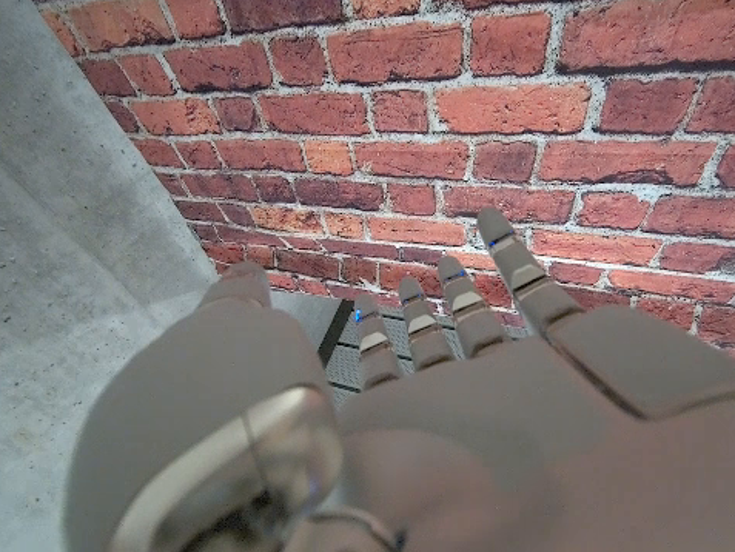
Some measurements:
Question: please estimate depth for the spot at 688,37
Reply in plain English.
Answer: From where the picture was taken, the spot at 688,37 is about 32.7 centimeters away.

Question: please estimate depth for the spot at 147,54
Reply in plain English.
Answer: From where the picture was taken, the spot at 147,54 is about 58.9 centimeters away.

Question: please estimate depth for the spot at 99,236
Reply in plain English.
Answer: From where the picture was taken, the spot at 99,236 is about 80.0 centimeters away.

